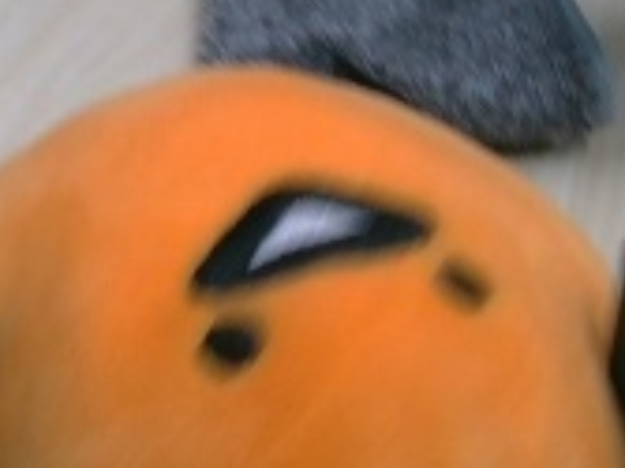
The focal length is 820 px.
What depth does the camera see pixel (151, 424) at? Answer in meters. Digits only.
0.093
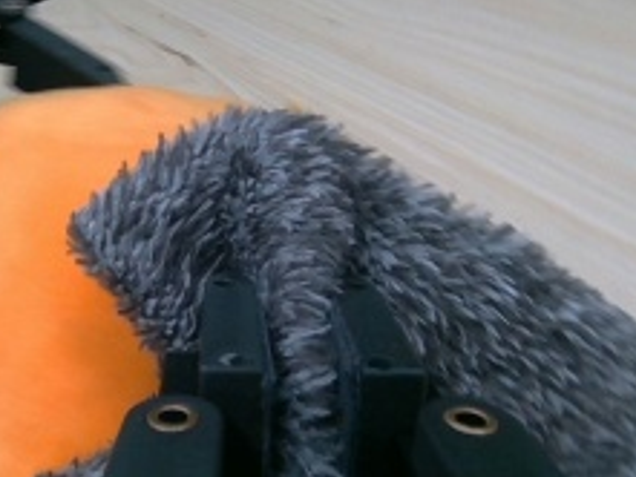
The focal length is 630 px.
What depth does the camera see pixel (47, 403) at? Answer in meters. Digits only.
0.102
